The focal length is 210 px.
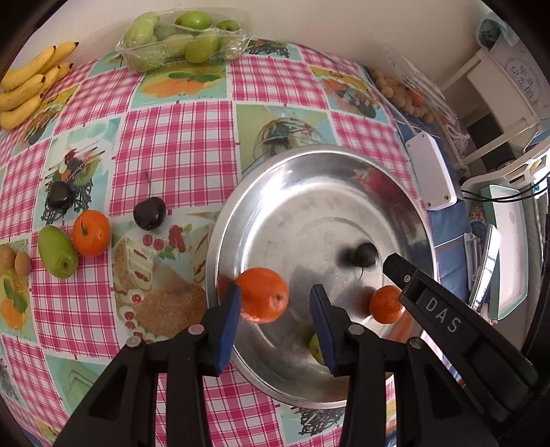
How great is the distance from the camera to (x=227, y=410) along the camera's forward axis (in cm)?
13.4

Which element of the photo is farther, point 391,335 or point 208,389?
point 391,335

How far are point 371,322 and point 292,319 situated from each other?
0.09m

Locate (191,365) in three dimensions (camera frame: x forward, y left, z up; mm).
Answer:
(54, 26, -41)

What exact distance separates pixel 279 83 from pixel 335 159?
0.14 metres

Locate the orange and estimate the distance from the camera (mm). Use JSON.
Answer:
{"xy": [263, 295], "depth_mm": 134}

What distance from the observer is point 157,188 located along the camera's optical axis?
0.532 ft

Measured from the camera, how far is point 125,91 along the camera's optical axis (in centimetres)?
16.7

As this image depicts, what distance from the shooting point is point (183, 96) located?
0.604 feet

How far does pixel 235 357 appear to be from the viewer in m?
0.12

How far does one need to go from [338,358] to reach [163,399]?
0.538ft

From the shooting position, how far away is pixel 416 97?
0.993 feet

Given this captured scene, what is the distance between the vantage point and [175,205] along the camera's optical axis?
163 millimetres

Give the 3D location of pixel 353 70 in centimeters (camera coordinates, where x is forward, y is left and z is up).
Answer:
(28.6, -15.0, 31.4)

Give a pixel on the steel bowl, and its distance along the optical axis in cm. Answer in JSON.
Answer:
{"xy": [403, 195], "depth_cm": 19.7}

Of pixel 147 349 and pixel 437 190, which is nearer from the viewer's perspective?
pixel 147 349

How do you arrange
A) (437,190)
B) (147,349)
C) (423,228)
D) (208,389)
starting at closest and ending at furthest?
1. (147,349)
2. (208,389)
3. (423,228)
4. (437,190)

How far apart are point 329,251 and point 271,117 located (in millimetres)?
156

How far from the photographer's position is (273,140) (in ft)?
0.66
